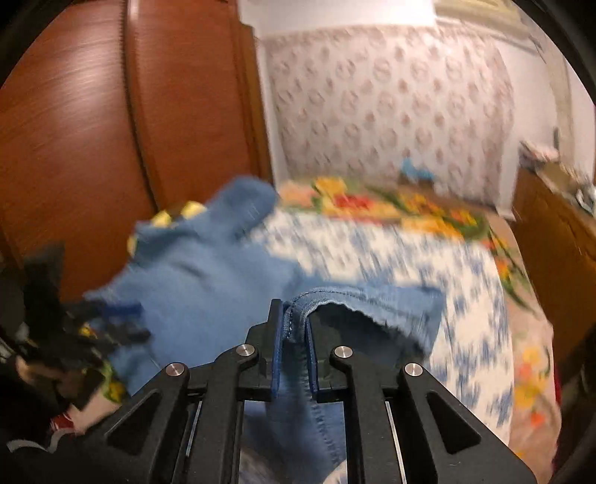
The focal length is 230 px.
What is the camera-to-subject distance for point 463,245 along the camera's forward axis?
0.358 meters

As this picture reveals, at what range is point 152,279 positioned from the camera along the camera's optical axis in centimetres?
32.3

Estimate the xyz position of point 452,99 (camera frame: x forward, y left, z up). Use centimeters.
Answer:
(123.6, -132.3, 121.3)

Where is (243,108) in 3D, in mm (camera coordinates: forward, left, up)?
(1184, 289, 831)

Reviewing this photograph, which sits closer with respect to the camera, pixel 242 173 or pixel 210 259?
pixel 210 259

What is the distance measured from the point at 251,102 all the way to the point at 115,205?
0.989 meters

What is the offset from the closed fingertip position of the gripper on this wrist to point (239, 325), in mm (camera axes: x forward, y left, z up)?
(129, 63, -57)

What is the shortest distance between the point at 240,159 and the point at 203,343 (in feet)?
4.075

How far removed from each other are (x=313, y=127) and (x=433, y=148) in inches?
44.99

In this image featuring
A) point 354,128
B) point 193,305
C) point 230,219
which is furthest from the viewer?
point 354,128

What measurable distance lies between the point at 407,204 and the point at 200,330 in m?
1.213

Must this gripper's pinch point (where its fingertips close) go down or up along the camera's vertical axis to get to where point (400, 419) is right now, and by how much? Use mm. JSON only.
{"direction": "down", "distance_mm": 18}

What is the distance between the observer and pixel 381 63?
1365 millimetres

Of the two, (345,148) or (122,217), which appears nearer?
(122,217)

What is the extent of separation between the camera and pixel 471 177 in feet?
4.886

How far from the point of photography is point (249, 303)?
281 millimetres

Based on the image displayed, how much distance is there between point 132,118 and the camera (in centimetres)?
67.6

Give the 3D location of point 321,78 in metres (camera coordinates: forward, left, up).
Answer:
(1.678, -0.278, 1.544)

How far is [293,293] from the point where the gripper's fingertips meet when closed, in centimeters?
16.0

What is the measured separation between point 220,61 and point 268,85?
1.197 m

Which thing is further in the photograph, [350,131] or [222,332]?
[350,131]

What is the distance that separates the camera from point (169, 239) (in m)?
0.355

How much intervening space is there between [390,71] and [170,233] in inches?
81.03

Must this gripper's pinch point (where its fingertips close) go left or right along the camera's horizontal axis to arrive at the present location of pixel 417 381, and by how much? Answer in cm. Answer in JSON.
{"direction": "right", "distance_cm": 4.0}

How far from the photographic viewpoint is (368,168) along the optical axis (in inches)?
78.21

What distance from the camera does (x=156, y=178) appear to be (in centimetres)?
83.4

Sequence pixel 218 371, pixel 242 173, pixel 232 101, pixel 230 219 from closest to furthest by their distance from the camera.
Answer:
pixel 218 371, pixel 230 219, pixel 232 101, pixel 242 173
